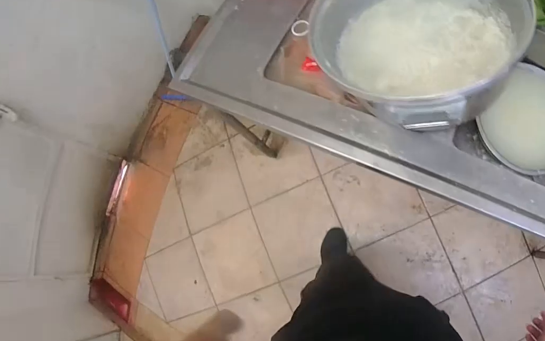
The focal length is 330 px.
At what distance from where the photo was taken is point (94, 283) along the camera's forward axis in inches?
78.20

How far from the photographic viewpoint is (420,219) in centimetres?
141.9

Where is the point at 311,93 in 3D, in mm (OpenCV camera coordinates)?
(94, -194, 805)

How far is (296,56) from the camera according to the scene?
0.846 metres

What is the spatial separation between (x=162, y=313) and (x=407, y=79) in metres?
1.846

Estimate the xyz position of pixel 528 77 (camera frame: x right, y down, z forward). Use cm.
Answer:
(75.4, -30.5, 73.8)

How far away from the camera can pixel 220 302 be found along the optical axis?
1.681m

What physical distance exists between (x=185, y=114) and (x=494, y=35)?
5.679ft

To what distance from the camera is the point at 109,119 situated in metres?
1.999

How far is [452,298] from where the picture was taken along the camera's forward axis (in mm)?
1278

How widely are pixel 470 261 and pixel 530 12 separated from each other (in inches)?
48.33

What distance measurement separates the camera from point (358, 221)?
1.503 m

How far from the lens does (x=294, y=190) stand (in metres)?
1.661

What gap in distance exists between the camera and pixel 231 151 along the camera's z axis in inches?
71.94

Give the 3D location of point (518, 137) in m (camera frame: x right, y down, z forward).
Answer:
(0.687, -0.103, 0.726)
